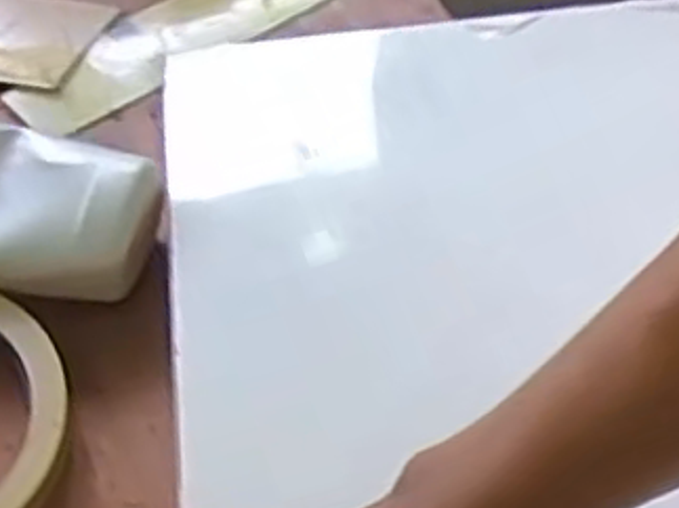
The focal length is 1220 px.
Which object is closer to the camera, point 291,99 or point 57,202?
point 57,202

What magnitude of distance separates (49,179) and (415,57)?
0.857 feet

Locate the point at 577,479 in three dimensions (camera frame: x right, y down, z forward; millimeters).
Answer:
(76, 73, 396)

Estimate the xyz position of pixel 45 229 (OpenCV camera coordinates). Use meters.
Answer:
(-0.155, -0.013, 0.636)

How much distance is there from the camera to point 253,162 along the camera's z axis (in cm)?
79.3

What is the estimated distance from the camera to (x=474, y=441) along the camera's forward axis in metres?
0.418

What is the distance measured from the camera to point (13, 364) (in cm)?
61.0

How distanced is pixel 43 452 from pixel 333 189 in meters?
0.311

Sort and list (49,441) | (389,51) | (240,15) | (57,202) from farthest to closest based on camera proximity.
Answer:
(240,15)
(389,51)
(57,202)
(49,441)

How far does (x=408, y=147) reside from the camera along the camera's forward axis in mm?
809

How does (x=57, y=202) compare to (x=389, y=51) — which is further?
(x=389, y=51)

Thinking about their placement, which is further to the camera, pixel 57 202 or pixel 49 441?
pixel 57 202

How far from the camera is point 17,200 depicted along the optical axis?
0.641 meters

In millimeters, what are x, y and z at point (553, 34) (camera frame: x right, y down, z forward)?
(138, -142, 798)

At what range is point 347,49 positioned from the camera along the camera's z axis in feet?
2.557

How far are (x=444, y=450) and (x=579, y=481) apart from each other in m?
0.052

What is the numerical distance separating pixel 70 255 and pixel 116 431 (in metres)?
0.105

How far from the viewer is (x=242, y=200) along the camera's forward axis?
79.7 cm

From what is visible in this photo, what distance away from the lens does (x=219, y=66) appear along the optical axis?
77.8 cm

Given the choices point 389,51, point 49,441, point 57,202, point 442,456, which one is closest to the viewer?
point 442,456

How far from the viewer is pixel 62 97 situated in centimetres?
79.3

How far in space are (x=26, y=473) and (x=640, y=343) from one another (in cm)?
30.5

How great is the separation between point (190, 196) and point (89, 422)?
235 millimetres
